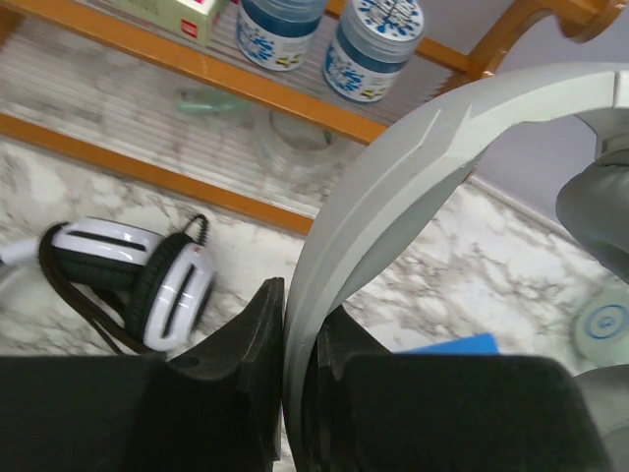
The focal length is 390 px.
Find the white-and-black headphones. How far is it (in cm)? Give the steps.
Position in the image: (167, 272)
Opposite edges: (106, 221), (109, 346)
Size in the image = √((109 - 106)² + (346 - 221)²) = 125 px
True size ≈ 9.9 cm
Depth = focal length · true size / size in the image = 390 · 9.9 / 125 = 30.9 cm
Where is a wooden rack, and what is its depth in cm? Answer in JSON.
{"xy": [582, 19], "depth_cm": 23.8}
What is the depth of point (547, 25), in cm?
35.6
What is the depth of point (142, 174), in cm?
39.9
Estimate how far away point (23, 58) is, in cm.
42.2
